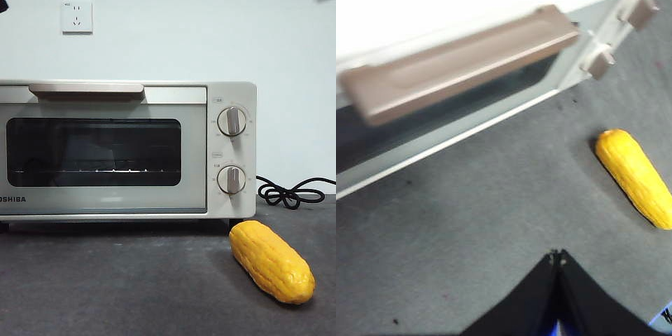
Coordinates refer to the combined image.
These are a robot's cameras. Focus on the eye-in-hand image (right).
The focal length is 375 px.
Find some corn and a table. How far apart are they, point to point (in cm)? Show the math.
Corn: at (636, 179), depth ≈ 41.6 cm
Table: at (493, 210), depth ≈ 37.6 cm
Difference across the image ≈ 15.5 cm
Depth difference = 41.6 - 37.6 = 4.0 cm
Total distance = √(difference across the image² + depth difference²) = √(15.5² + 4.0²) = 16.0 cm
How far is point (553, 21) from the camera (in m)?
0.229
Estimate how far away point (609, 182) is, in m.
0.438
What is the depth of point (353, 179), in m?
0.294
